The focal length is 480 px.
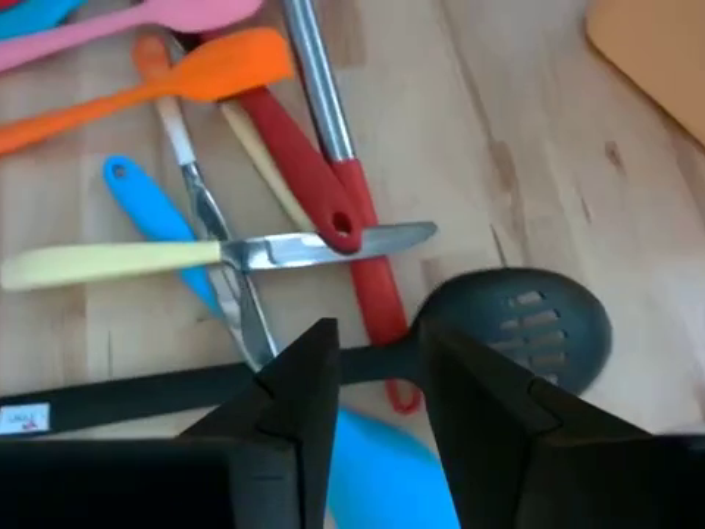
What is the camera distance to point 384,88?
0.954 feet

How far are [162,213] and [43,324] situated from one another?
0.083 m

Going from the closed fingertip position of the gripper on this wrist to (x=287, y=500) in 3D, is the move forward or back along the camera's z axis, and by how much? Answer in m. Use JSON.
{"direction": "back", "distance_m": 0.054}

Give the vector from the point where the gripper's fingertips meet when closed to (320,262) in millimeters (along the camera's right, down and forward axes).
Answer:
(-24, -19, 129)

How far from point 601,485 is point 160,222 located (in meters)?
0.243

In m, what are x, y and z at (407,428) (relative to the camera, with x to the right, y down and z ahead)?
(0.027, 0.080, 0.236)

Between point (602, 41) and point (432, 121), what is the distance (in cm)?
11.7

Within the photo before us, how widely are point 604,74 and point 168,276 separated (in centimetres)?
28.7

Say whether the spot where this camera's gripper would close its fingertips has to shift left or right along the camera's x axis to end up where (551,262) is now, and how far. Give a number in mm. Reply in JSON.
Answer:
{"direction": "right", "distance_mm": 100}

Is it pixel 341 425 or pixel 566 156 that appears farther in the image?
pixel 566 156

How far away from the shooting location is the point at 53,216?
10.18 inches

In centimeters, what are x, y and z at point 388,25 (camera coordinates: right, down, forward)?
(2.3, -15.2, 30.4)

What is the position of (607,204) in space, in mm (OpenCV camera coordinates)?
(145, -34, 274)

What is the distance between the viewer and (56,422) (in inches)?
8.84

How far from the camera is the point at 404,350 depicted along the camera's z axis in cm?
22.5

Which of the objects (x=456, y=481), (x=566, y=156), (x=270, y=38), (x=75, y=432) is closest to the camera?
(x=456, y=481)

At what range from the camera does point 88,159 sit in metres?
0.270

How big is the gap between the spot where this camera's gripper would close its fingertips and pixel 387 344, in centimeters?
12.3

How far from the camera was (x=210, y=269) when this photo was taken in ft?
0.793

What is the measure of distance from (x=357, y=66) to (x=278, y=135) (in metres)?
0.081

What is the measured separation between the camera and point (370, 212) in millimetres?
245

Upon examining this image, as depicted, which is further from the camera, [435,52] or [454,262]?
[435,52]

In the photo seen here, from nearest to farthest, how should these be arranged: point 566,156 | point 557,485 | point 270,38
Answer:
point 557,485, point 270,38, point 566,156

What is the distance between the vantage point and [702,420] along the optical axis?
0.242m

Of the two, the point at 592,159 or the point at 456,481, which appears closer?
the point at 456,481

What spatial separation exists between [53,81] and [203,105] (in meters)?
0.094

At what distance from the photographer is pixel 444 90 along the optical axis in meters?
0.292
